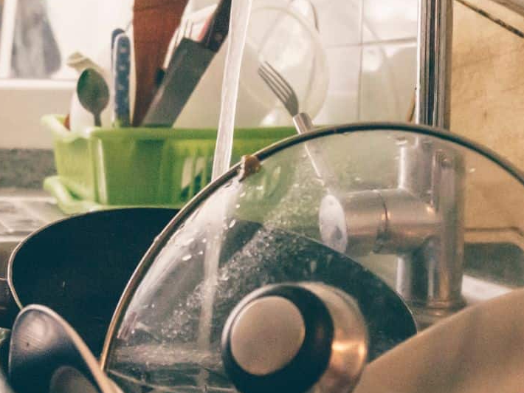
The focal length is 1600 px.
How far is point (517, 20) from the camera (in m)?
1.114
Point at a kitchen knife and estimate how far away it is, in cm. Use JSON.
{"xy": [196, 55], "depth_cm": 136.7}
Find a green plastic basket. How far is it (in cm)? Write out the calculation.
Location: (139, 164)
Opposite edges: (45, 180), (293, 133)
Apparent span = √((293 − 45)² + (180 − 133)²) = 252 px
Actual span ≈ 22.8 cm
Depth = focal length × actual span / apparent span = 1600 × 22.8 / 252 = 144.8 cm
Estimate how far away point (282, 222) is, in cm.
87.9
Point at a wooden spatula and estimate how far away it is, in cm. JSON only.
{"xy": [155, 29], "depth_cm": 142.4}
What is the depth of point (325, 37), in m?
1.557
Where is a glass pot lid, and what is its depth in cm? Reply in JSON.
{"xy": [364, 308], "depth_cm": 81.6}
